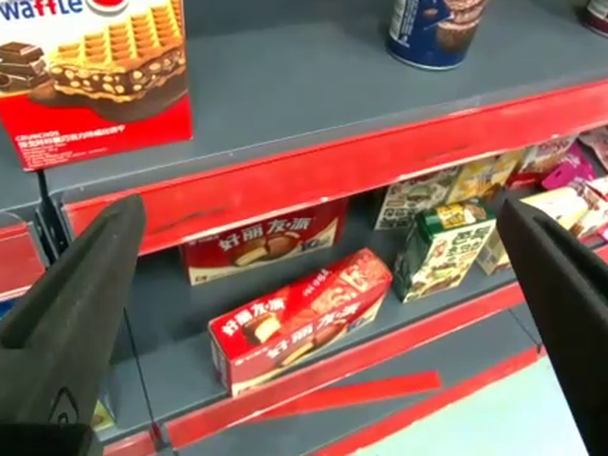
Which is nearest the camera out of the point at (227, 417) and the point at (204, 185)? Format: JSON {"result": "point at (204, 185)"}
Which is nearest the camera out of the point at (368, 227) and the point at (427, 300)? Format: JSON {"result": "point at (427, 300)"}
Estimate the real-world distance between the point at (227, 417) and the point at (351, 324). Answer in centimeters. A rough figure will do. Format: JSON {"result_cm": 18}
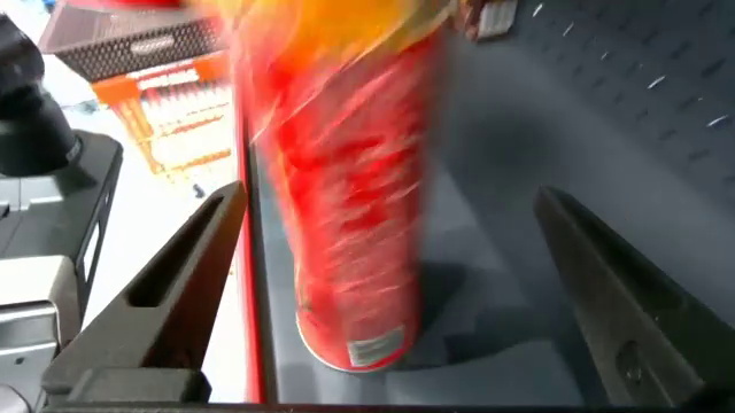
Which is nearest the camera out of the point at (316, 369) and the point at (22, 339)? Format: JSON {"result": "point at (316, 369)"}
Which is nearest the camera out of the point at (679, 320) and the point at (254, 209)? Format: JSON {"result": "point at (679, 320)"}
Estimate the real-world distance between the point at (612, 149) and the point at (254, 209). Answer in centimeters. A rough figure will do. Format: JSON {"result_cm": 27}
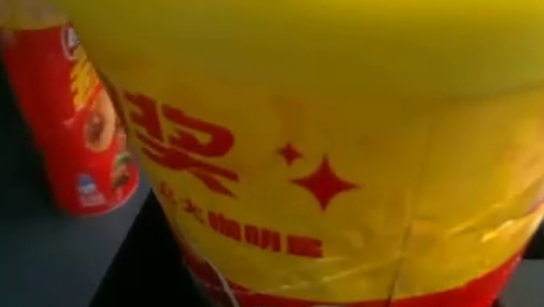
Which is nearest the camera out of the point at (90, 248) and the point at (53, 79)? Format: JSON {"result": "point at (53, 79)"}
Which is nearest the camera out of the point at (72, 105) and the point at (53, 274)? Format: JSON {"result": "point at (72, 105)"}
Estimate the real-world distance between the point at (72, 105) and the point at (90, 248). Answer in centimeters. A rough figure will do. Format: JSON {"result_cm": 13}
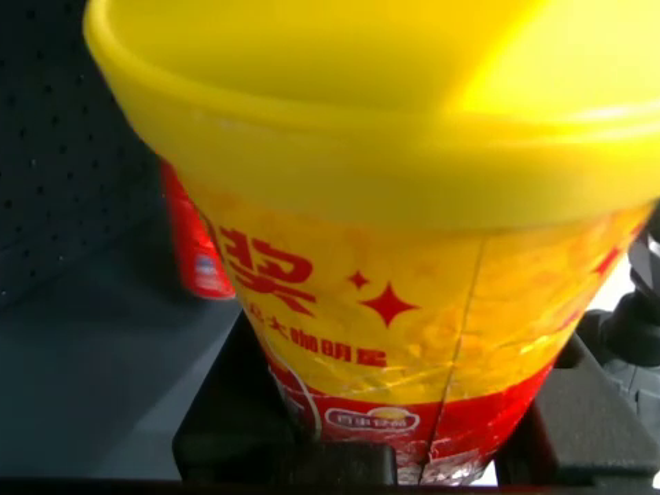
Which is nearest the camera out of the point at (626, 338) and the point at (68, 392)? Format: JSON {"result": "point at (68, 392)"}
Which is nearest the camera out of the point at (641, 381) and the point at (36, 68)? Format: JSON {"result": "point at (36, 68)"}
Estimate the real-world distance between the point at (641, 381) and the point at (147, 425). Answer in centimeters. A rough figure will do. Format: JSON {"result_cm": 42}
